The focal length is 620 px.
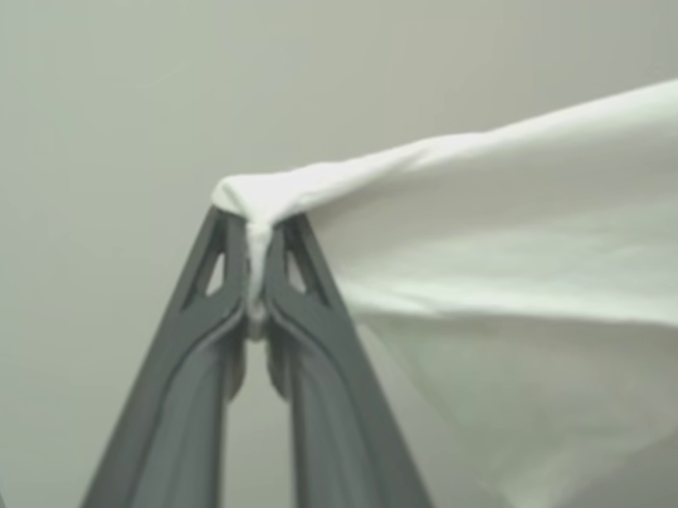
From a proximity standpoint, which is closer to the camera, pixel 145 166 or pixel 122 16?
pixel 122 16

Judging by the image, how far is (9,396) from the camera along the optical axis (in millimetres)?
534

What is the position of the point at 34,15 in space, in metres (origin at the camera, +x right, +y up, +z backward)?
(-0.232, 0.182, -0.423)

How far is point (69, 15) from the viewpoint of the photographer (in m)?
0.430

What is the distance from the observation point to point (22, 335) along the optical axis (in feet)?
1.690

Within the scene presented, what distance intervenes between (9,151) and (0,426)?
263mm

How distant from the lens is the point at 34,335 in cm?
51.7

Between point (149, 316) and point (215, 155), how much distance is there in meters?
0.156

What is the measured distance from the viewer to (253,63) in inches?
18.65

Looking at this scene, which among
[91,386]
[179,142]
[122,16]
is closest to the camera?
[122,16]

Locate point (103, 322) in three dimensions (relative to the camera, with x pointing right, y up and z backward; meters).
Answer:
(-0.206, -0.062, -0.525)

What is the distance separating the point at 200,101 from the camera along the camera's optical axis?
1.558 feet

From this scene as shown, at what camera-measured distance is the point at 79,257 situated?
0.500 metres

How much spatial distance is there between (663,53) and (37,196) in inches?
21.17

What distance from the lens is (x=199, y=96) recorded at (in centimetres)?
47.3

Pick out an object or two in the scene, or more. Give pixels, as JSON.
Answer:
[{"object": "white sleeve", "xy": [557, 244]}]

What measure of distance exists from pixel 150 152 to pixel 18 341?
210mm
